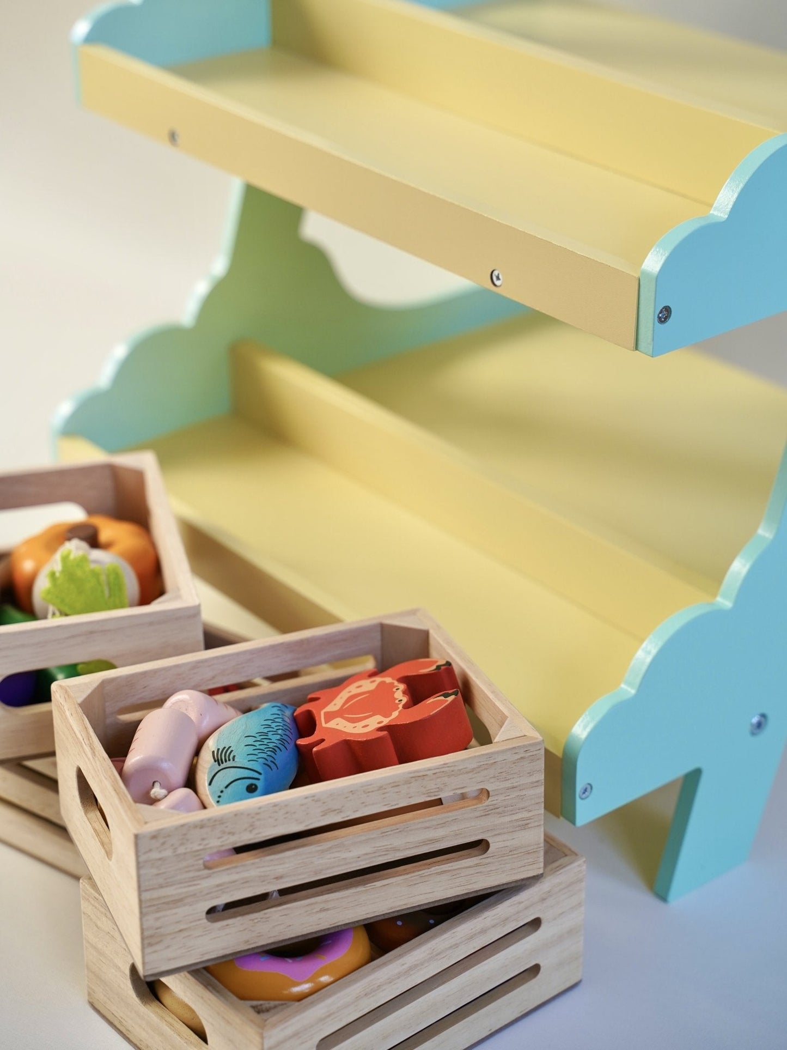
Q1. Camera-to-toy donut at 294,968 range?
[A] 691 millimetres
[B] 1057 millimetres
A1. A

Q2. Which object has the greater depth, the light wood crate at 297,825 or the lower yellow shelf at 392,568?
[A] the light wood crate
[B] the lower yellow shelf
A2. B

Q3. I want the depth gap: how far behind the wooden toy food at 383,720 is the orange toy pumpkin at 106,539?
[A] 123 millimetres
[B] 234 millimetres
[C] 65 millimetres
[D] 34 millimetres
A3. A

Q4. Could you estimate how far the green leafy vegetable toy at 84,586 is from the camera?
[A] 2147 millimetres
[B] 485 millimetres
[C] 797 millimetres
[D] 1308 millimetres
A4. C

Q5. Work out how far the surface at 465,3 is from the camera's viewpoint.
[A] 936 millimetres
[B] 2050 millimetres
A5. A

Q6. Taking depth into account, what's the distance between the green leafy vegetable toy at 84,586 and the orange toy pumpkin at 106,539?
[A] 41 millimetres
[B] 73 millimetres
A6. A

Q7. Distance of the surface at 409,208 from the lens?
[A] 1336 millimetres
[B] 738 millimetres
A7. B

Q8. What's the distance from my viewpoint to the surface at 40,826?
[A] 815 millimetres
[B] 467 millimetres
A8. A

